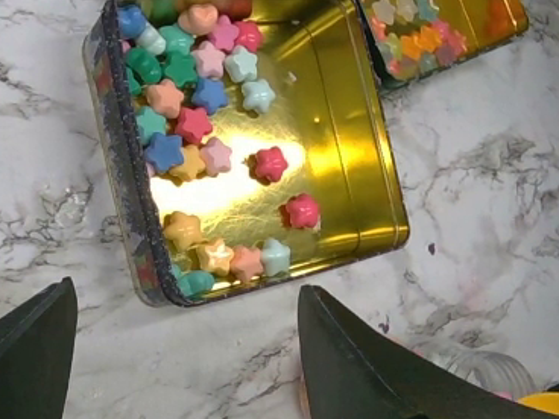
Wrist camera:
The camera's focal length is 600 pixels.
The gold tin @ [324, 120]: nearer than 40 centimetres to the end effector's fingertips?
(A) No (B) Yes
(B) Yes
